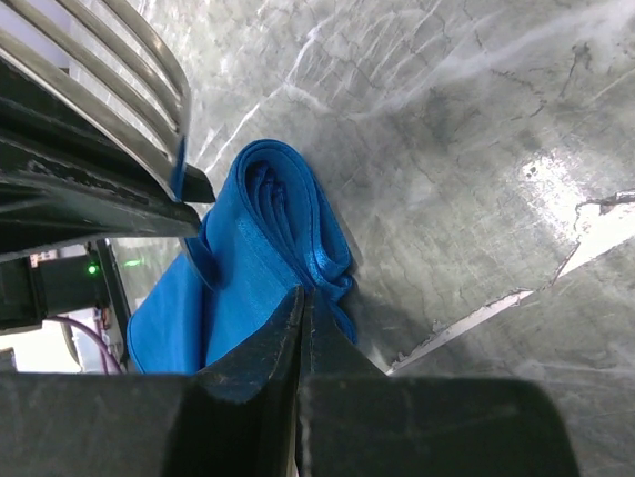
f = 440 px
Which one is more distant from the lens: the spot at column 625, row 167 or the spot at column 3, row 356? the spot at column 3, row 356
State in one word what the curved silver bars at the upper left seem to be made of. metal
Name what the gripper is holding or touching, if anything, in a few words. a folded blue cloth
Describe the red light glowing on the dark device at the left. The light glowing on the dark device at the left is green, not red.
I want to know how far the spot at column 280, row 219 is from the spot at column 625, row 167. about 4.4 inches
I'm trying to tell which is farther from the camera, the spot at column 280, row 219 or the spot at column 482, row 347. the spot at column 280, row 219
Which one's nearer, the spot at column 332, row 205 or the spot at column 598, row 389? the spot at column 598, row 389
